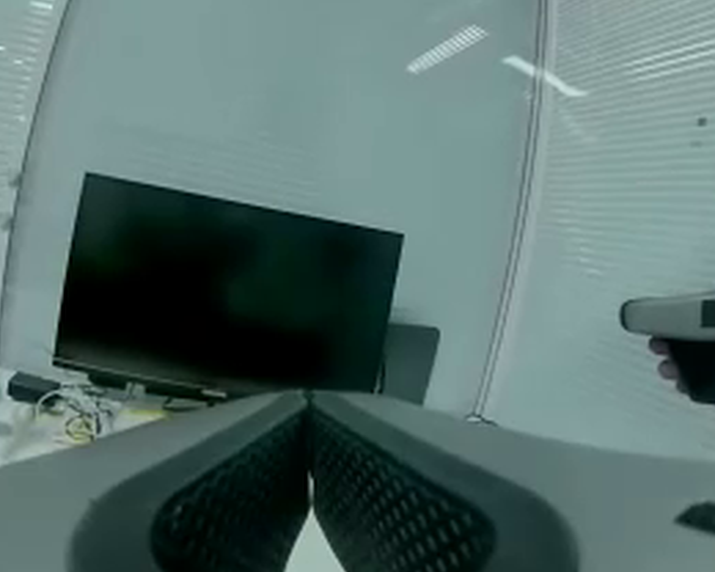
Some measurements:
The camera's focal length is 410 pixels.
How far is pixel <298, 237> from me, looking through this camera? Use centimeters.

74.9 cm

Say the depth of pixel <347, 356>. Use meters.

0.816 m

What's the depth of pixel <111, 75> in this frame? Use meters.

0.706 m

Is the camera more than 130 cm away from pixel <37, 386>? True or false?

false

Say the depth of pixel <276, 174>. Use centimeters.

88.3 cm

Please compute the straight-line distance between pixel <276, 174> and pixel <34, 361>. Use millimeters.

687 mm

